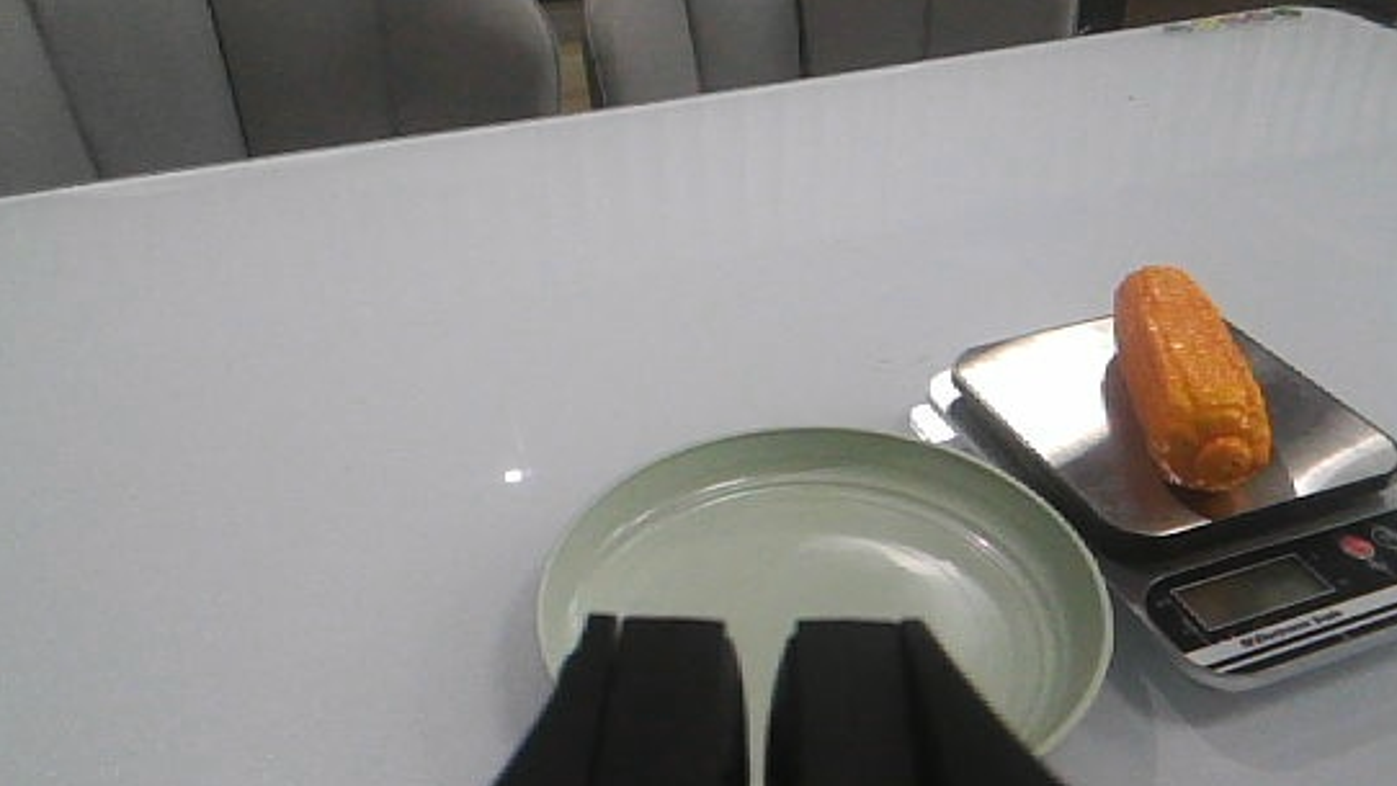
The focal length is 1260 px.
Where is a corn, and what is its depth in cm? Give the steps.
Position in the image: (1197, 395)
Edges: (1130, 399), (1244, 358)
Span in pixels = sqrt((1244 - 1130)^2 + (399 - 358)^2) = 121 px
Actual span ≈ 4.4 cm
Distance from the camera = focal length * actual span / span in pixels = 1260 * 4.4 / 121 = 45.8 cm
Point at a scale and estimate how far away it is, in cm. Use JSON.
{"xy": [1328, 557], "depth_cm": 46.2}
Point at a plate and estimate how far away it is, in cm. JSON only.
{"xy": [753, 532], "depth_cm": 49.9}
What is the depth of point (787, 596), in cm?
47.0
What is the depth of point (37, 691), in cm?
44.6
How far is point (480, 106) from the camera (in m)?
1.081
